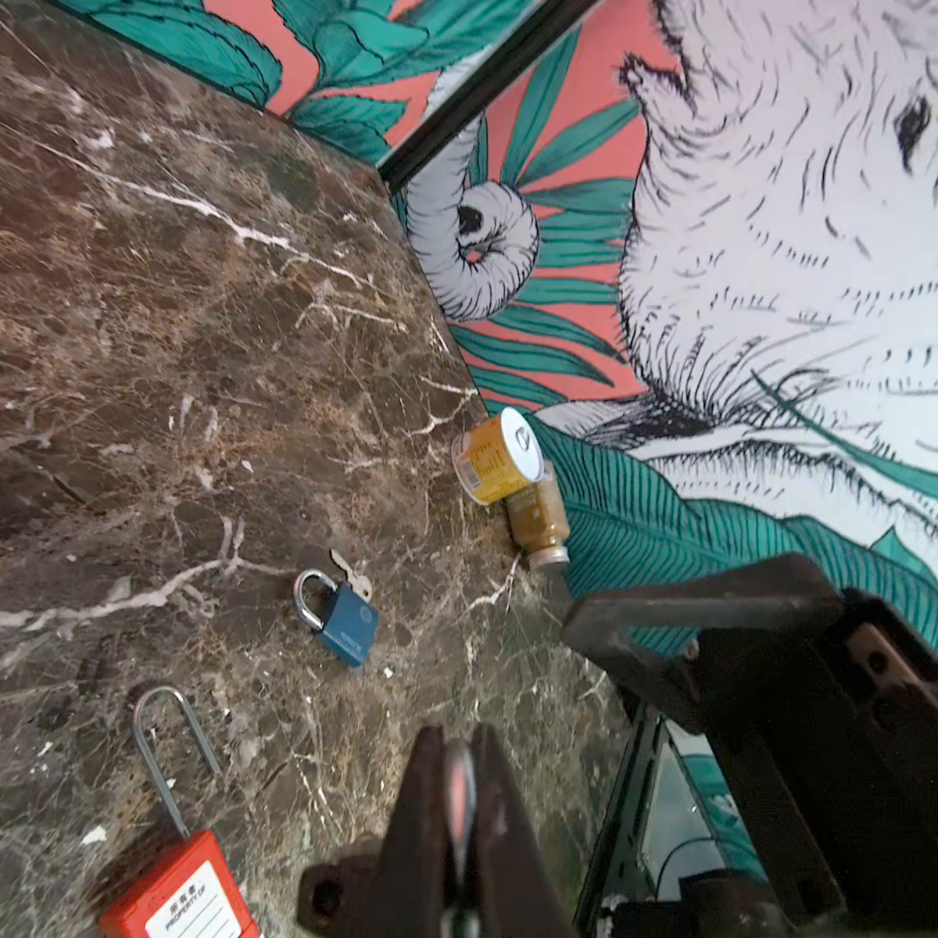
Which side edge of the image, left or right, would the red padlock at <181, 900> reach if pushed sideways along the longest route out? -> Right.
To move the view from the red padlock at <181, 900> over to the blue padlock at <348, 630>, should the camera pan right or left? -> Right.
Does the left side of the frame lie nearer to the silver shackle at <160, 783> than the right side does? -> Yes.
